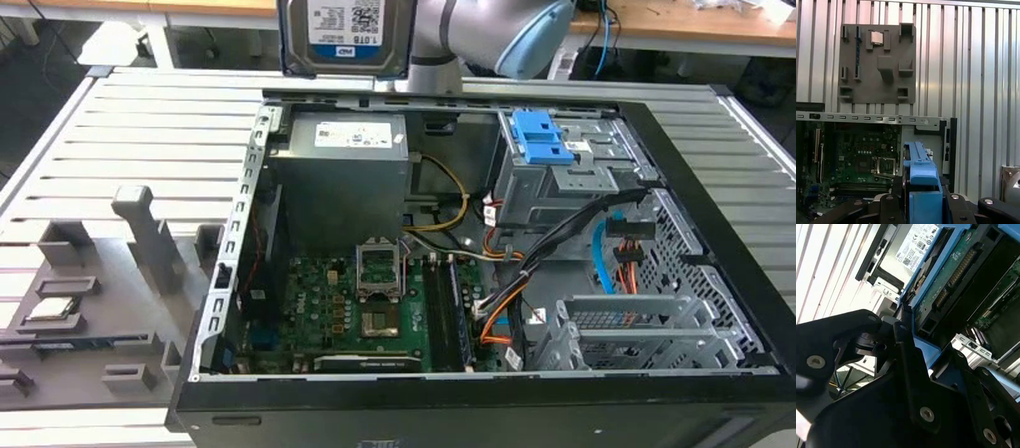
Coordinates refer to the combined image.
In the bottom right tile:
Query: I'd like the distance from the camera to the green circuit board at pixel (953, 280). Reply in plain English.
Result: Maybe 11.5 cm.
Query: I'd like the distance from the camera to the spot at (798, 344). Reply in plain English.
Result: About 7.1 cm.
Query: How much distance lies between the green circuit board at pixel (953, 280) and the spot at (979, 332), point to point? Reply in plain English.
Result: My estimate is 42.3 cm.
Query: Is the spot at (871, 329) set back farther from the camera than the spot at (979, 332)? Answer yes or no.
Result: no
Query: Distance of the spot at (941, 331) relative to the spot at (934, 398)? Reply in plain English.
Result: About 6.4 cm apart.
